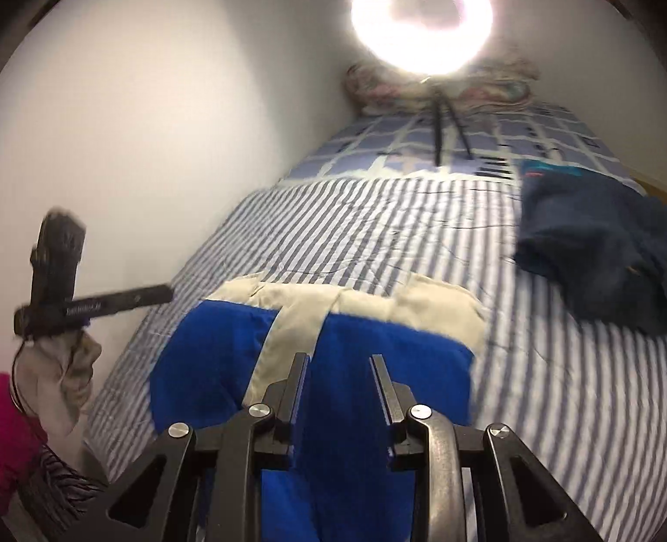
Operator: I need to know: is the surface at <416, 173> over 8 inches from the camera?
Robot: yep
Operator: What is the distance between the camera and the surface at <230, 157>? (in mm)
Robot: 609 millimetres, roughly.
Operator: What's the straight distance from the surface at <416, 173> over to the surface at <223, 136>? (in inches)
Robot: Somewhere around 18.3 inches.
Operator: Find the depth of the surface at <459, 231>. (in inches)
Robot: Looks like 13.3 inches.
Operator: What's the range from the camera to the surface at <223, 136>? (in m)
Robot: About 0.579 metres.
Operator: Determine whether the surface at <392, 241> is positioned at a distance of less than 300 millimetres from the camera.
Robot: nope
